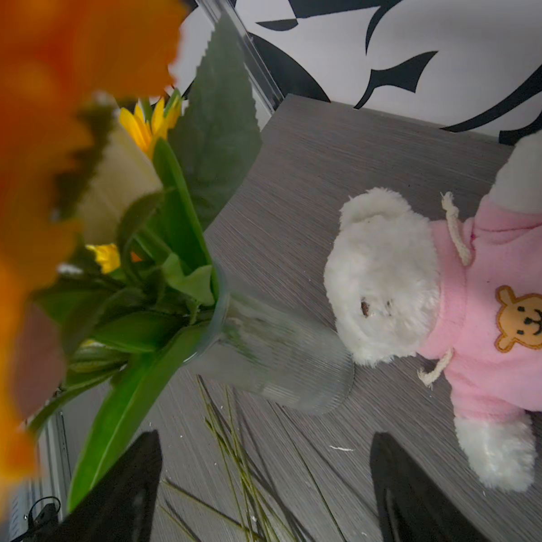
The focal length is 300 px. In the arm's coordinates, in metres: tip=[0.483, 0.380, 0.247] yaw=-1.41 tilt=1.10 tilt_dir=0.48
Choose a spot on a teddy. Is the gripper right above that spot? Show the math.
Teddy: pixel (520, 292)
Going straight down, the gripper lands at: (415, 461)
Error right in the picture ≈ 0.096 m
Error up in the picture ≈ 0.082 m
Picture right, in the arm's axes = (cos(yaw), sin(yaw)) = (cos(-1.41), sin(-1.41)) = (0.160, -0.987)
Picture up, in the arm's axes = (-sin(yaw), cos(yaw)) = (0.987, 0.160)
Move = error right × picture right + error up × picture up = 0.096 × (0.160, -0.987) + 0.082 × (0.987, 0.160) = (0.096, -0.082) m
Target = tip + move = (0.483, 0.380) + (0.096, -0.082) = (0.579, 0.298) m
Length of the move = √(0.096² + (-0.082)²) = 0.126 m
Lined up (within 0.02 m)? 0.126 ≥ 0.02, so no
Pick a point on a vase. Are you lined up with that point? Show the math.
Vase: pixel (264, 348)
Going straight down, the gripper lands at: (415, 461)
Error right in the picture ≈ -0.060 m
Error up in the picture ≈ 0.060 m
Picture right, in the arm's axes = (cos(yaw), sin(yaw)) = (cos(-1.41), sin(-1.41)) = (0.160, -0.987)
Picture up, in the arm's axes = (-sin(yaw), cos(yaw)) = (0.987, 0.160)
Move = error right × picture right + error up × picture up = -0.060 × (0.160, -0.987) + 0.060 × (0.987, 0.160) = (0.050, 0.069) m
Target = tip + move = (0.483, 0.380) + (0.050, 0.069) = (0.533, 0.449) m
Length of the move = √(0.050² + 0.069²) = 0.085 m
Lined up (within 0.02 m)? 0.085 ≥ 0.02, so no
